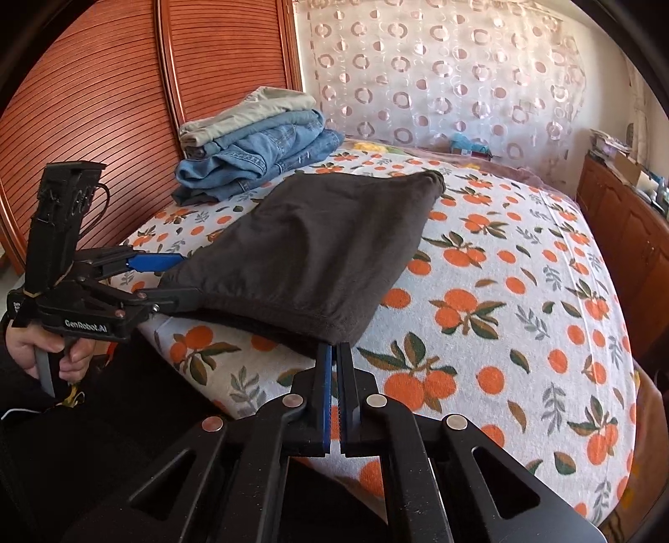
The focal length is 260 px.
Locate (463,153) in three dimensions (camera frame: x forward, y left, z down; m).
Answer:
(1.532, -0.955, -0.958)

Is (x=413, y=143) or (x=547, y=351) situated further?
(x=413, y=143)

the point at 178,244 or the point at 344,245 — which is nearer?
the point at 344,245

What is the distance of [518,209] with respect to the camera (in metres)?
0.280

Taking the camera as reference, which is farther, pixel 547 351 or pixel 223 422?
pixel 547 351

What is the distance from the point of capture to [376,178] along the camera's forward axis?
31.6 centimetres

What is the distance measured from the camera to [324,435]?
6.5 centimetres

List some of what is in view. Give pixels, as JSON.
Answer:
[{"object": "slatted wooden headboard", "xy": [105, 104]}]

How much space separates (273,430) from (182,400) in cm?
13.5

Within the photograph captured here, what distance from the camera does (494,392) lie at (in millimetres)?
129

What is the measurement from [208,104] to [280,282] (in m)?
0.981

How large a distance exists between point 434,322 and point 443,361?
0.103ft

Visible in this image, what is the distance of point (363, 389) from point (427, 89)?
2176 millimetres

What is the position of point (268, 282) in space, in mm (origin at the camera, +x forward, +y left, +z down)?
(188, 47, -2)

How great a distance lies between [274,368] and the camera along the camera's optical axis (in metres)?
0.159

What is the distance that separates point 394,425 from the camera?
62 millimetres

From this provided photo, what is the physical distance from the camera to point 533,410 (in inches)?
4.43

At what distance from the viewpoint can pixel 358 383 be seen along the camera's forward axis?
0.086 m
